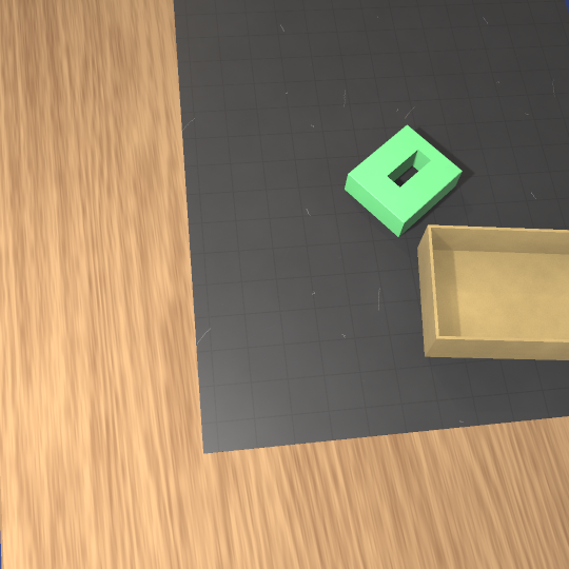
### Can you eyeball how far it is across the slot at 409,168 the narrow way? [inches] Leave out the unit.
0.6

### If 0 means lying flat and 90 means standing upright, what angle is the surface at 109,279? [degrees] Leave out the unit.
0

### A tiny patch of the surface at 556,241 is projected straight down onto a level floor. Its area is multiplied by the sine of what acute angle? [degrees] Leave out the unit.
0

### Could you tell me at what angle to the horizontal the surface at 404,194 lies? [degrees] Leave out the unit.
0

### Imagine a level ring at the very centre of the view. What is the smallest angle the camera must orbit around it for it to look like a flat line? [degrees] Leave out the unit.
65

